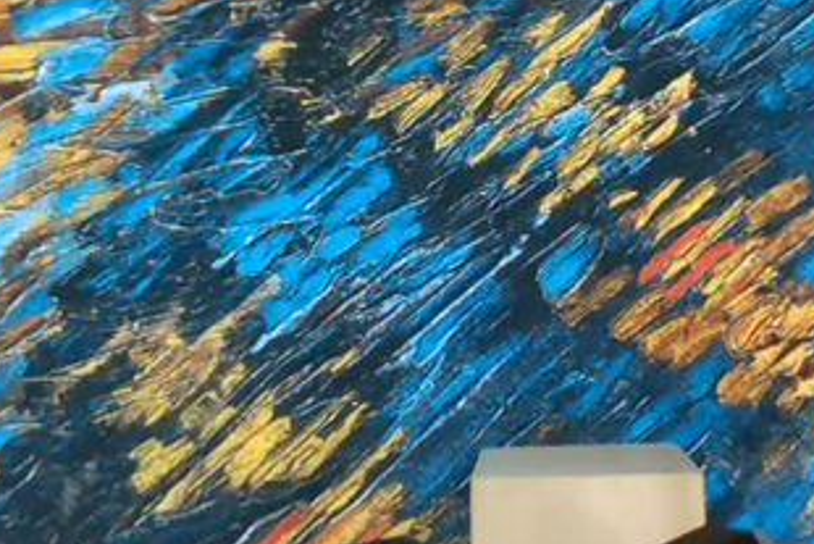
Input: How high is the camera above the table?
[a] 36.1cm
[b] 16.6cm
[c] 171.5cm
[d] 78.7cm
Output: a
